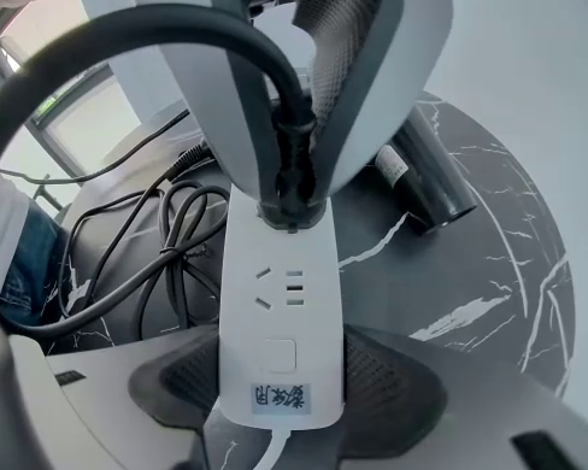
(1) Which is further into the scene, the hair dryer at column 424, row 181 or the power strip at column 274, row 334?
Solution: The farther one is the hair dryer.
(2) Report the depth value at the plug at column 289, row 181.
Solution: Maybe 6.5 cm.
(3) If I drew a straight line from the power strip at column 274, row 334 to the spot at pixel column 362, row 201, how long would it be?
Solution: ~12.1 cm
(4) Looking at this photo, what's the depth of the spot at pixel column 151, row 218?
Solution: I'd say 15.1 cm.
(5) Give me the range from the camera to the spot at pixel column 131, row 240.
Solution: It's about 14.1 cm away.
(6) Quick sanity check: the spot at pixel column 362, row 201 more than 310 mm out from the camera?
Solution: no
